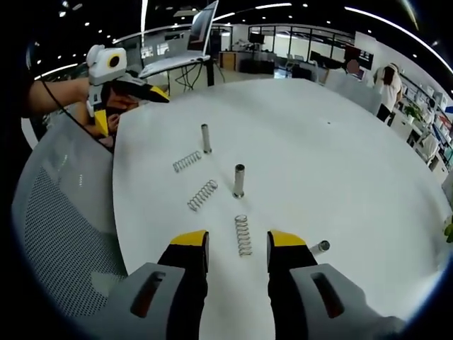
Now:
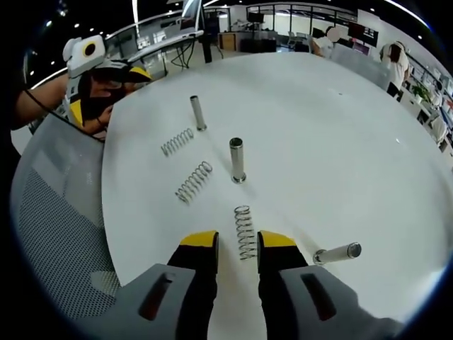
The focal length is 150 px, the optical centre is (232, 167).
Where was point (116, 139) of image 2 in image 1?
[127, 150]
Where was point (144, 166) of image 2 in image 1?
[157, 179]
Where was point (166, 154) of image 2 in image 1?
[177, 170]
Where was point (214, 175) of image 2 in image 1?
[218, 191]
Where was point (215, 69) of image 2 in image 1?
[218, 93]
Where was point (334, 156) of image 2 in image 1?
[317, 179]
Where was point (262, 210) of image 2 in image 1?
[256, 219]
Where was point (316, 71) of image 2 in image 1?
[310, 99]
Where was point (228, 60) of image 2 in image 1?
[230, 84]
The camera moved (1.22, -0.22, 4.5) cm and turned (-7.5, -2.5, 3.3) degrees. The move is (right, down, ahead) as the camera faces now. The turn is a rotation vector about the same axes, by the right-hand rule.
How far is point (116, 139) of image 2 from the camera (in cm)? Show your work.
Match in image 1: (127, 150)
Lens distortion: too large to triangulate
Depth by eye ~ 25.1 cm
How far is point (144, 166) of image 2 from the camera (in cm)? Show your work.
Match in image 1: (157, 179)
Lens distortion: too large to triangulate
Depth by eye ~ 19.4 cm
